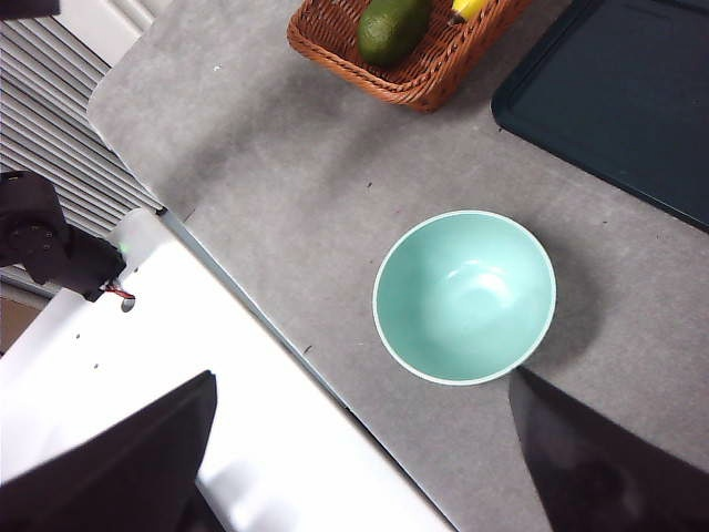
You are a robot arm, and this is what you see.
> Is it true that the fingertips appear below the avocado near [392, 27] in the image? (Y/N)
Y
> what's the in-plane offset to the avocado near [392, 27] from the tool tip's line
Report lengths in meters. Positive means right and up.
(0.027, 0.108)
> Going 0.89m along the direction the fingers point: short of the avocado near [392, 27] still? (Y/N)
N
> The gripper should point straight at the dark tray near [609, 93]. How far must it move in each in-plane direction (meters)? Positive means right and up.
(0.192, 0.055)
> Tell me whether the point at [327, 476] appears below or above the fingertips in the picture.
below
